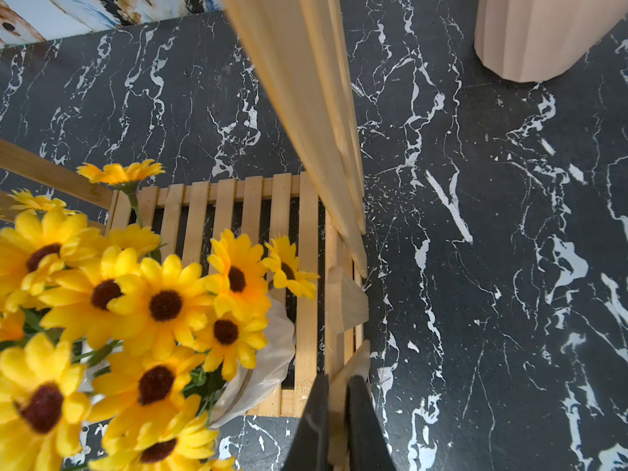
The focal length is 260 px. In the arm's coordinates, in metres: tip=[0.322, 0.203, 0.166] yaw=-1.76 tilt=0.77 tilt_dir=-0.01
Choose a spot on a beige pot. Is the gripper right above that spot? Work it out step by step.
Beige pot: at (532, 36)
Going straight down, the gripper lands at: (372, 349)
Gap right in the picture ≈ 0.148 m
Gap up in the picture ≈ 0.242 m
Picture right, in the arm's axes = (cos(yaw), sin(yaw)) = (cos(-1.76), sin(-1.76)) = (-0.188, -0.982)
Picture up, in the arm's axes = (-sin(yaw), cos(yaw)) = (0.982, -0.188)
Move = gap right * picture right + gap up * picture up = 0.148 * (-0.188, -0.982) + 0.242 * (0.982, -0.188) = (0.210, -0.191) m
Goal = tip + move = (0.322, 0.203) + (0.210, -0.191) = (0.532, 0.012) m
Length of the move = sqrt(0.210^2 + (-0.191)^2) = 0.284 m
Lined up (within 0.02 m)? 0.284 >= 0.02, so no
